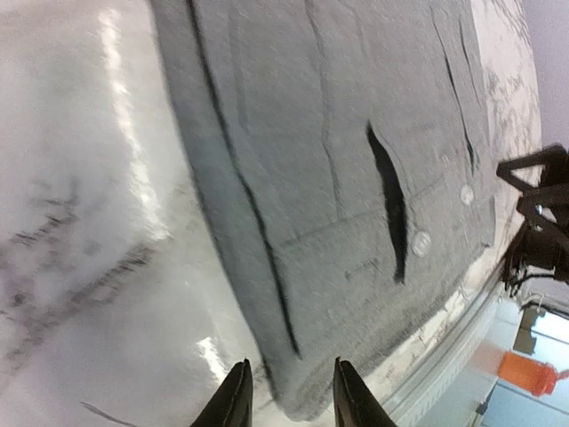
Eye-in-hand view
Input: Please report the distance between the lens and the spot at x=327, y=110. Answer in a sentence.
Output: The spot at x=327, y=110 appears at a camera distance of 11.9 cm.
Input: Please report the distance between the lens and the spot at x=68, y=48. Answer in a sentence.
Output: The spot at x=68, y=48 appears at a camera distance of 6.2 cm.
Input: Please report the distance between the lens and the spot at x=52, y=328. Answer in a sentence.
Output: The spot at x=52, y=328 appears at a camera distance of 7.2 cm.
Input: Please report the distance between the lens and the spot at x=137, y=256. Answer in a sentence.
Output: The spot at x=137, y=256 appears at a camera distance of 8.6 cm.
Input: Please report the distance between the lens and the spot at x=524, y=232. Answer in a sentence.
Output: The spot at x=524, y=232 appears at a camera distance of 38.1 cm.
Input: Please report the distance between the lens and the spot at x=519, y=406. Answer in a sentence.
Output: The spot at x=519, y=406 appears at a camera distance of 205.8 cm.
